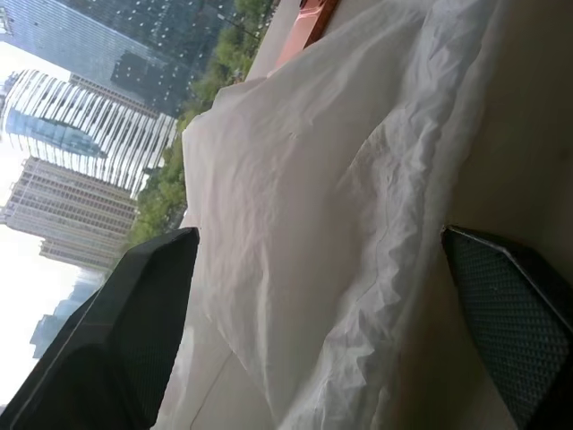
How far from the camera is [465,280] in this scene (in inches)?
3.20

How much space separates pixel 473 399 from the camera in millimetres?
76

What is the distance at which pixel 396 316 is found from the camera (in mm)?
82

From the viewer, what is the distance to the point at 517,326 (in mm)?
67

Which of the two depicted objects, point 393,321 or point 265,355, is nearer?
point 393,321

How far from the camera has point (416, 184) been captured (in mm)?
91

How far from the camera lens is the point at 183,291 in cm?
8.6

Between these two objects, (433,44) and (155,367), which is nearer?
(155,367)

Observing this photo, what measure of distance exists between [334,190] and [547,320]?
75 millimetres

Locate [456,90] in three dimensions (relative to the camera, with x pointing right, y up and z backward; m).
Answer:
(0.044, 0.033, -0.092)

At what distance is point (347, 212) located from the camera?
117 mm

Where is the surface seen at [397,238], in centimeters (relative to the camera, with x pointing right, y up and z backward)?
(2.8, -0.5, -9.0)

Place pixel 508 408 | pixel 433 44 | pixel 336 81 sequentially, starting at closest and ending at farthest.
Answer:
pixel 508 408 → pixel 433 44 → pixel 336 81

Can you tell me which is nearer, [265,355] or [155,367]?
[155,367]

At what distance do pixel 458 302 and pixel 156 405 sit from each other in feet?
0.232

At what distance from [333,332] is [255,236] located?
59 mm

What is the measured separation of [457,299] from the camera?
0.277 ft

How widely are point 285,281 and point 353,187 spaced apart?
40 millimetres

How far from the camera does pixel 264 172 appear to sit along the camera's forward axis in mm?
152

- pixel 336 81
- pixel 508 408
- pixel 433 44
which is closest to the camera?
pixel 508 408

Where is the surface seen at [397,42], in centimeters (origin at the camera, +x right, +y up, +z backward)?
(4.0, 6.4, -12.8)

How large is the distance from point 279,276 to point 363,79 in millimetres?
81

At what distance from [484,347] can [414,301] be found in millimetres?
17
